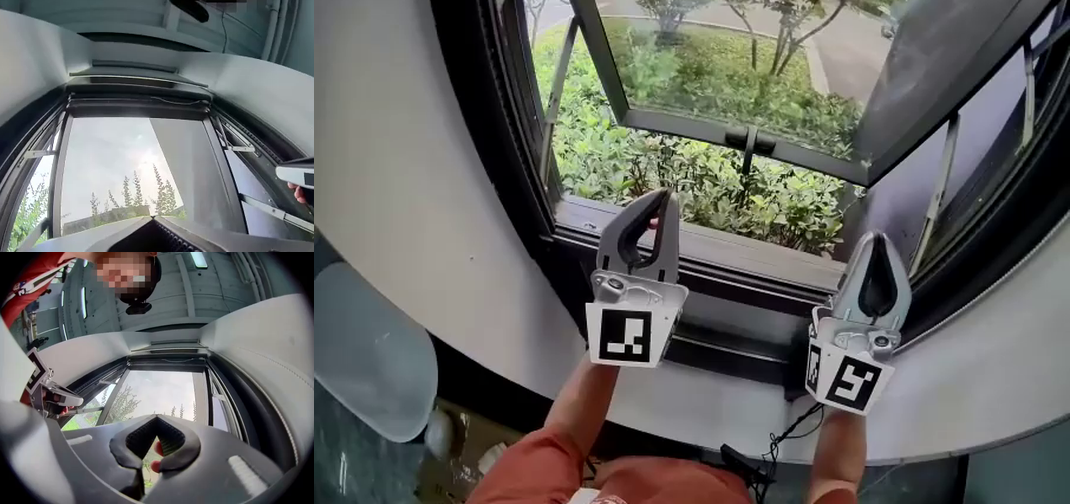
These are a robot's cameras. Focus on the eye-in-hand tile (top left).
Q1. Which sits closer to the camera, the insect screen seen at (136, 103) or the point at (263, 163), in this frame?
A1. the point at (263, 163)

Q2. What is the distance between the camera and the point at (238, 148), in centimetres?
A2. ~46.2 cm

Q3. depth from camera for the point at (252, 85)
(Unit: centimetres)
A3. ~46.0 cm

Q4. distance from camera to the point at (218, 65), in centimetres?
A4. ~67.2 cm

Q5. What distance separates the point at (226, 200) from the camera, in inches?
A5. ~17.2 in

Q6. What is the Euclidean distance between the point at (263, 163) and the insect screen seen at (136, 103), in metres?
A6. ~0.538 m

